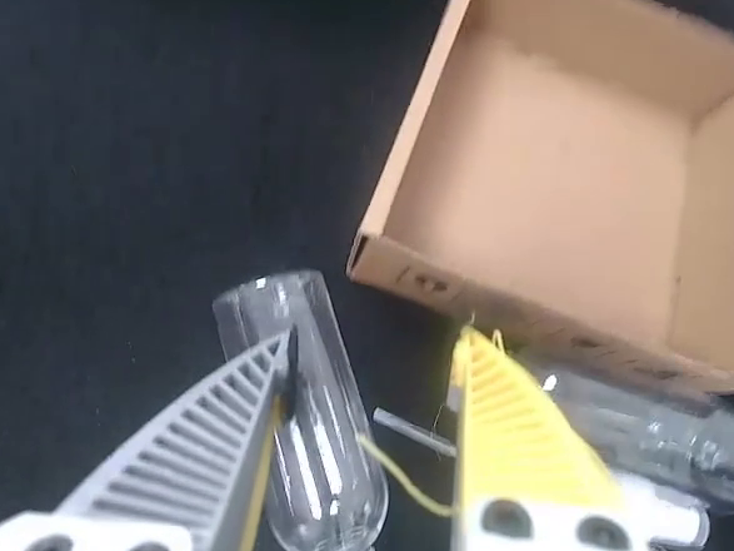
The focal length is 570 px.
From where this photo was taken, how far away is pixel (698, 92)? Use a full sentence.
The image puts pixel (698, 92) at a depth of 27.2 cm.
Quick one: pixel (413, 77) nearer the lens than pixel (540, 342)?
No.
Which one is farther, camera-wise: pixel (413, 175) or pixel (395, 253)? Use a full sentence.
Of pixel (413, 175) and pixel (395, 253), the more remote from the camera is pixel (413, 175).
distance camera pixel (211, 423)
Use a full sentence.
Relative to the camera, pixel (211, 423) sits at a depth of 9.9 cm.
Checking: how far is pixel (33, 190) from my camera right now? Use a full sentence.
The estimated depth of pixel (33, 190) from the camera is 22.6 cm.
Distance, pixel (395, 253) to pixel (211, 423)? Use a full sentence.
The real-world distance between pixel (395, 253) and pixel (211, 423) is approximately 10.9 cm.
What's the 3D distance pixel (540, 342) to pixel (698, 92)? Use a full sentence.
Measured in 3D, the distance from pixel (540, 342) to pixel (698, 92) is 15.2 cm.
